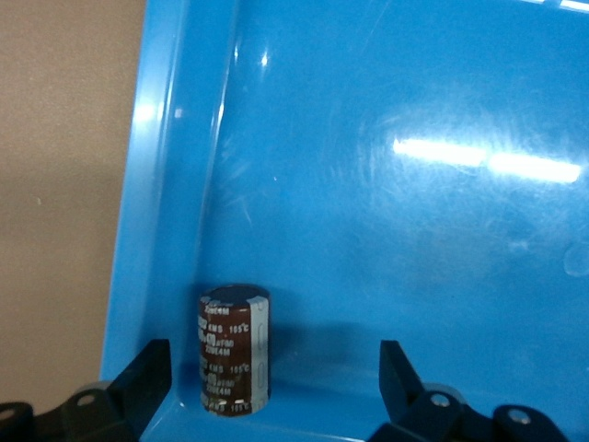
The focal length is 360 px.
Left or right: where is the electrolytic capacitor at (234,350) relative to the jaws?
left
